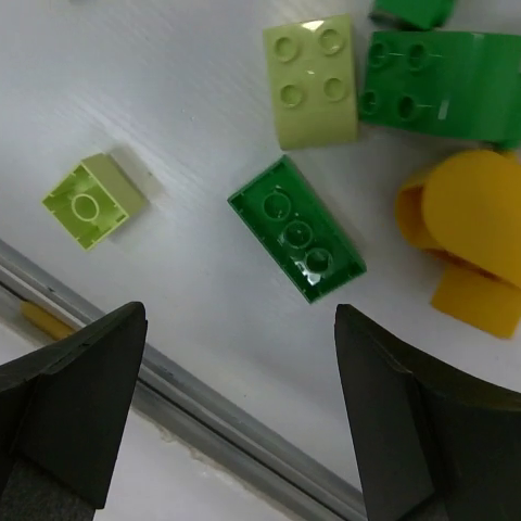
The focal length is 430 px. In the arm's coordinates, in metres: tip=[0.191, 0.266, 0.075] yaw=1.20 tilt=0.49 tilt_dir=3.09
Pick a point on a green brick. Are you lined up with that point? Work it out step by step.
Green brick: pixel (278, 205)
Going straight down, the gripper lands at: (261, 254)
Gap right in the picture ≈ 0.007 m
Gap up in the picture ≈ 0.022 m
Picture right, in the arm's axes = (cos(yaw), sin(yaw)) = (cos(1.20), sin(1.20)) = (0.362, 0.932)
Picture up, in the arm's axes = (-sin(yaw), cos(yaw)) = (-0.932, 0.362)
Move = gap right * picture right + gap up * picture up = 0.007 * (0.362, 0.932) + 0.022 * (-0.932, 0.362) = (-0.018, 0.014) m
Goal = tip + move = (0.191, 0.266) + (-0.018, 0.014) = (0.173, 0.280) m
Distance to move = sqrt((-0.018)^2 + 0.014^2) = 0.023 m
Lined up (within 0.02 m)? 0.023 >= 0.02, so no
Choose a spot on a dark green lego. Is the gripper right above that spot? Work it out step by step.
Dark green lego: pixel (444, 84)
Going straight down, the gripper lands at: (261, 254)
Gap right in the picture ≈ 0.064 m
Gap up in the picture ≈ 0.073 m
Picture right, in the arm's axes = (cos(yaw), sin(yaw)) = (cos(1.20), sin(1.20)) = (0.362, 0.932)
Picture up, in the arm's axes = (-sin(yaw), cos(yaw)) = (-0.932, 0.362)
Move = gap right * picture right + gap up * picture up = 0.064 * (0.362, 0.932) + 0.073 * (-0.932, 0.362) = (-0.045, 0.086) m
Goal = tip + move = (0.191, 0.266) + (-0.045, 0.086) = (0.146, 0.352) m
Distance to move = sqrt((-0.045)^2 + 0.086^2) = 0.097 m
Lined up (within 0.02 m)? 0.097 >= 0.02, so no
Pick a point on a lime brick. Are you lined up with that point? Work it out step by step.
Lime brick: pixel (94, 200)
Going straight down, the gripper lands at: (261, 254)
Gap right in the picture ≈ -0.073 m
Gap up in the picture ≈ 0.025 m
Picture right, in the arm's axes = (cos(yaw), sin(yaw)) = (cos(1.20), sin(1.20)) = (0.362, 0.932)
Picture up, in the arm's axes = (-sin(yaw), cos(yaw)) = (-0.932, 0.362)
Move = gap right * picture right + gap up * picture up = -0.073 * (0.362, 0.932) + 0.025 * (-0.932, 0.362) = (-0.050, -0.059) m
Goal = tip + move = (0.191, 0.266) + (-0.050, -0.059) = (0.141, 0.207) m
Distance to move = sqrt((-0.050)^2 + (-0.059)^2) = 0.077 m
Lined up (within 0.02 m)? 0.077 >= 0.02, so no
